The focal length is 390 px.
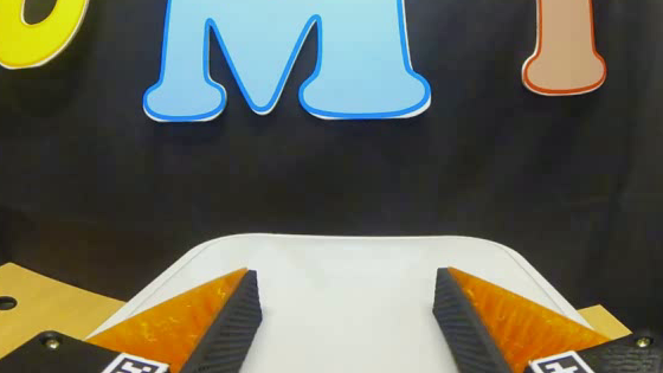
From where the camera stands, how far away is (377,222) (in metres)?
0.452

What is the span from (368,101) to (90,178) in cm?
40.2

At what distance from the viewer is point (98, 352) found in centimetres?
7.6

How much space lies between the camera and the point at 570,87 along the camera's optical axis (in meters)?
0.395

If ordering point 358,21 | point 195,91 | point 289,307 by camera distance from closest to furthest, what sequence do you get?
point 289,307 < point 358,21 < point 195,91

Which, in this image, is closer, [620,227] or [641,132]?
[641,132]

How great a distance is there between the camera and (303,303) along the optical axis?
0.577 ft

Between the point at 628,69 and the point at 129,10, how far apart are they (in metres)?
0.693

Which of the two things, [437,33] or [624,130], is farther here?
[624,130]

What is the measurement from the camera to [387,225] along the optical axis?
1.490 ft

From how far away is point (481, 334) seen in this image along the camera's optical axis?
101 millimetres

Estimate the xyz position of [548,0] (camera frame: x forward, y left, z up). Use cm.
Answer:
(35.3, -27.0, 24.7)

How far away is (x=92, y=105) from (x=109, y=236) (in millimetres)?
215

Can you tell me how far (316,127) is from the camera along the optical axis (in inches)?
16.13

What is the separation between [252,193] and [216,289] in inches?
12.15

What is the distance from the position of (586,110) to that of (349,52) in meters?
0.330

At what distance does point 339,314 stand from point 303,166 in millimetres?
280

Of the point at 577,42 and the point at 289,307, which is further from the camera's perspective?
the point at 577,42

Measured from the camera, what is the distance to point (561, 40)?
37.2 cm

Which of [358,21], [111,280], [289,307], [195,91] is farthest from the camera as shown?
[111,280]

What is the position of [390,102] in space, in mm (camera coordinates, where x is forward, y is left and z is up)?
(380, -61, 98)

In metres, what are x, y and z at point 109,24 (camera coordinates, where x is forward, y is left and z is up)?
(0.387, 0.298, 0.223)

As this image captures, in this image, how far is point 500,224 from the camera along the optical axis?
462 mm
